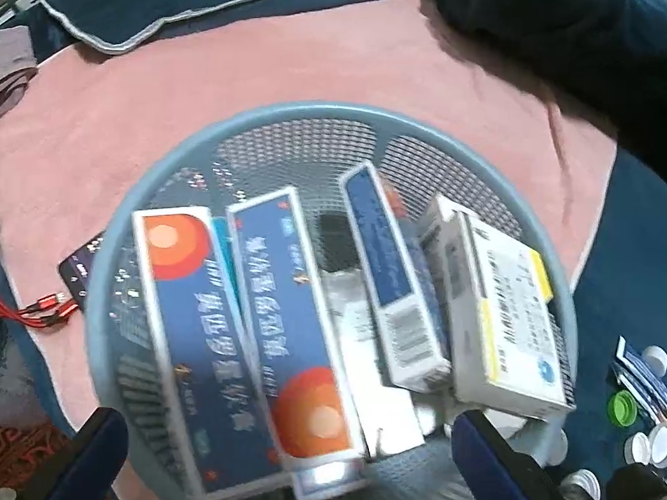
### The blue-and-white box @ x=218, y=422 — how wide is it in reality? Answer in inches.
1.4

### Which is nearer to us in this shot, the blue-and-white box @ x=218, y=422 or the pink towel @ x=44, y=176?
blue-and-white box

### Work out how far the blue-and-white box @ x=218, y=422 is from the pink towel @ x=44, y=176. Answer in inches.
10.6

